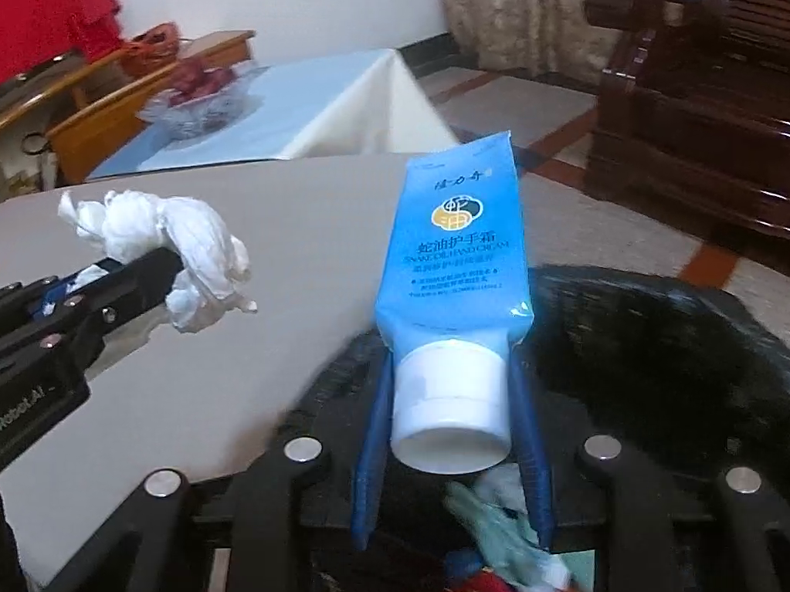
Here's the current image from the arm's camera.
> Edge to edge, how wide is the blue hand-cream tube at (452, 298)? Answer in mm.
About 44 mm
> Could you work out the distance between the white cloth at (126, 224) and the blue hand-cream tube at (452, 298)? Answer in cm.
About 12.0 cm
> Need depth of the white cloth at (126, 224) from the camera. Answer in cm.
About 14.2 cm
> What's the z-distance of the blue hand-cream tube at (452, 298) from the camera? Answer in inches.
About 5.2 in
